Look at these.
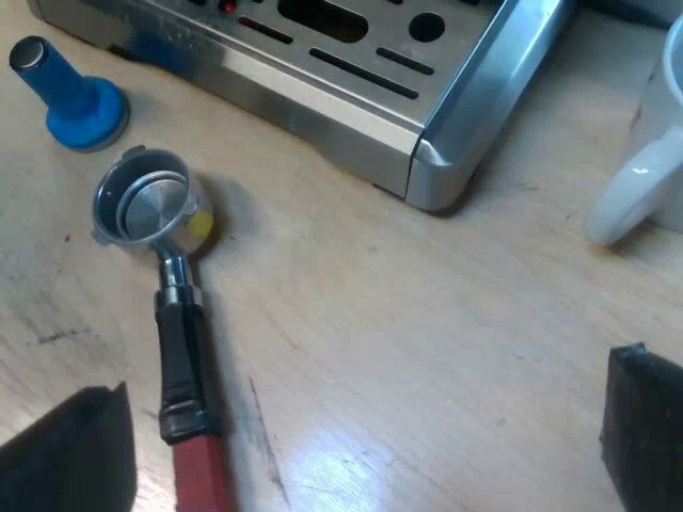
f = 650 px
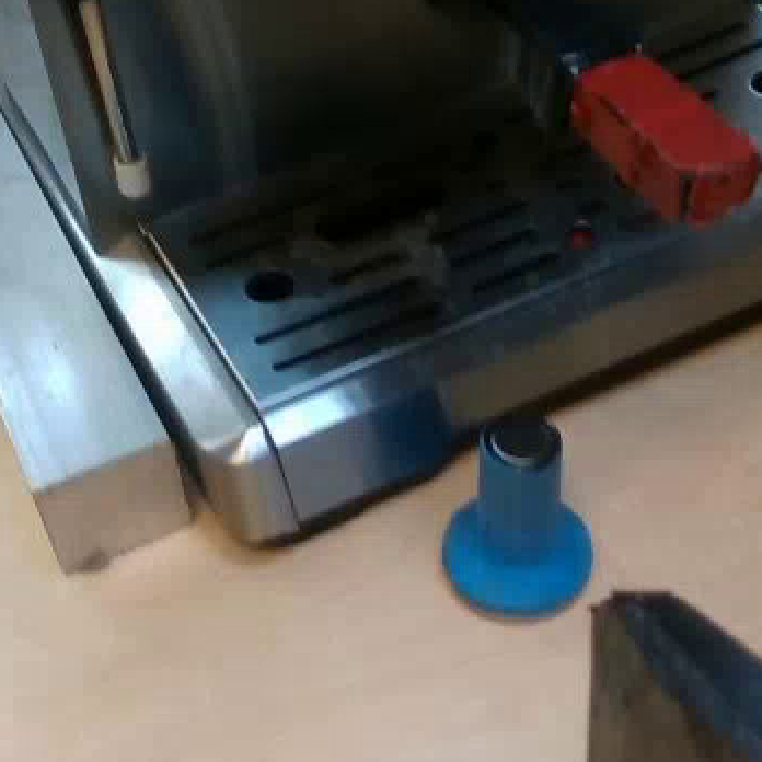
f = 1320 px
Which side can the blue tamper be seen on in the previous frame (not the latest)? left
